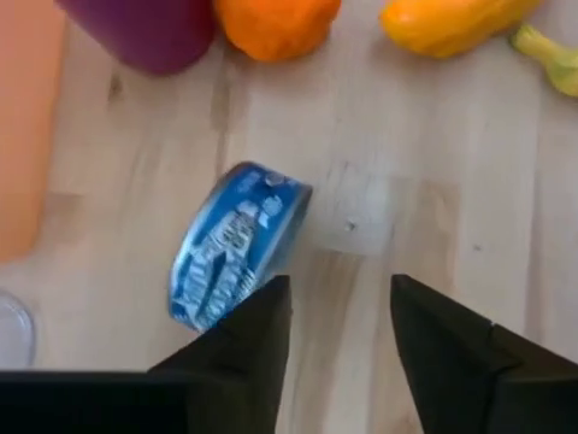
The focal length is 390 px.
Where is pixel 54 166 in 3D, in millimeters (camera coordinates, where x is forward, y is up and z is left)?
(241, 30, 141)

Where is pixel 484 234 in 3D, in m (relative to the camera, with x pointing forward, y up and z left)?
(0.225, -0.010, -0.116)

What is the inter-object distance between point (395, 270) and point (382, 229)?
0.083ft

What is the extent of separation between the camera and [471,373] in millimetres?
63

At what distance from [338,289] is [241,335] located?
16.4 centimetres

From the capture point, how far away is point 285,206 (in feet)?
0.523

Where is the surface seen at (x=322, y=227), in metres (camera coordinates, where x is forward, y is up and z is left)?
(0.231, -0.006, -0.020)

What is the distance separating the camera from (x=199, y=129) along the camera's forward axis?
0.238 metres

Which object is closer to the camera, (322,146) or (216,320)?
(216,320)

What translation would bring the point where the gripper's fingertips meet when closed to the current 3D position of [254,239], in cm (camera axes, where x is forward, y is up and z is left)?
(4.2, 1.2, 2.8)

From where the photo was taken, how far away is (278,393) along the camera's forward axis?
0.088 metres

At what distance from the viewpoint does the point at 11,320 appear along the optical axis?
0.777ft

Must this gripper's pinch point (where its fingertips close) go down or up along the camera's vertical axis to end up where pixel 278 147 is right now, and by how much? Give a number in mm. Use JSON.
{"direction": "up", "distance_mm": 61}

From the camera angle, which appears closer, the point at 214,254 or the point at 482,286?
the point at 214,254

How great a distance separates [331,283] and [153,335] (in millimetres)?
109

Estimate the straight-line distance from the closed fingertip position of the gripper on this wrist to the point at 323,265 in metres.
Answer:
0.121

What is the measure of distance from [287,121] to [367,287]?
0.110 metres

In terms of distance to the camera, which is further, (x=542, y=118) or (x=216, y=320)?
(x=542, y=118)

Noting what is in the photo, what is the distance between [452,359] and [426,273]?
16.5cm

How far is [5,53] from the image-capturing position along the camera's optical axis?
0.246 metres

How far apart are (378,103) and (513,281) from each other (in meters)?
0.133

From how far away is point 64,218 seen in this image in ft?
0.784

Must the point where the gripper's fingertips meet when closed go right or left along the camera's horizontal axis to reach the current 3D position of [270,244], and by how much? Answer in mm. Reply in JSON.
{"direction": "left", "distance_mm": 22}

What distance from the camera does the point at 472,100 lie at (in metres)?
0.230

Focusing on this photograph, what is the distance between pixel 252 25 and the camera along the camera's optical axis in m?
0.195
